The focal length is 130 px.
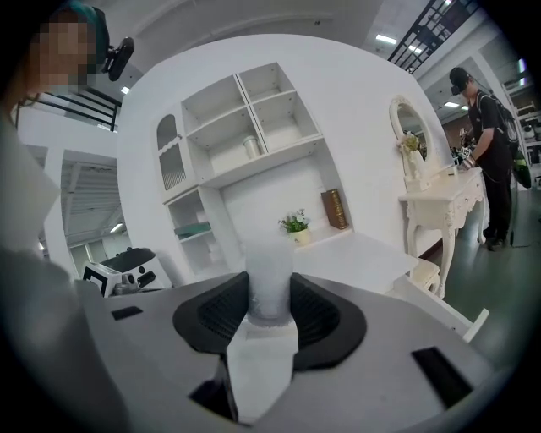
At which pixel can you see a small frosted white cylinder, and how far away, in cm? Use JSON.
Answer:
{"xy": [269, 265], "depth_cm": 10.0}

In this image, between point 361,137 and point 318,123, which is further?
point 361,137

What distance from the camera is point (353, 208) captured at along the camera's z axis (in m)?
0.797

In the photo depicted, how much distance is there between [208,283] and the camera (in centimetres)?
7.7

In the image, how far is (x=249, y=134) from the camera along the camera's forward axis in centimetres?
78.5

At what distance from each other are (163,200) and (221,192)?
37.2 cm

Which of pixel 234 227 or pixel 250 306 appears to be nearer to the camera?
pixel 250 306

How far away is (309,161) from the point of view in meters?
0.772

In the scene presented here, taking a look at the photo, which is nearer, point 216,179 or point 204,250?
point 216,179

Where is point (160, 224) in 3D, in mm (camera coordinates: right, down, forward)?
(-995, 94, 935)

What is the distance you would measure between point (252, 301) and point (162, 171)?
0.888 meters

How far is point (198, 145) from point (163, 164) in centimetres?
25.0

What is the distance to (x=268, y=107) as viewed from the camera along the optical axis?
607mm

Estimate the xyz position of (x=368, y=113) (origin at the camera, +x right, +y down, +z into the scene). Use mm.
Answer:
(769, -788, 697)

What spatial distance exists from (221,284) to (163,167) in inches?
34.64

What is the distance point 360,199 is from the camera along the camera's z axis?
78.6 centimetres

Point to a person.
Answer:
(485, 143)

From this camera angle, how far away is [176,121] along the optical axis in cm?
57.5

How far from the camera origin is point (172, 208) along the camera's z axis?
679 mm
